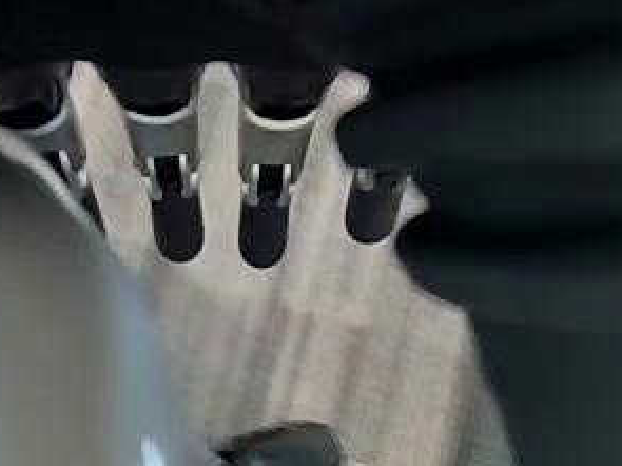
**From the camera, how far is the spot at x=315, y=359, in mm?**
It's 586 mm away.

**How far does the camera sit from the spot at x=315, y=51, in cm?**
It's about 7.2 cm away.

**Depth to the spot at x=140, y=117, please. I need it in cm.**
14.6 cm or so.

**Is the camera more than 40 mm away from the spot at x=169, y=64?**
Yes

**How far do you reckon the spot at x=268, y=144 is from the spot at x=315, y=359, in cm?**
~45.2 cm

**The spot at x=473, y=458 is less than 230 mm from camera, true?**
No

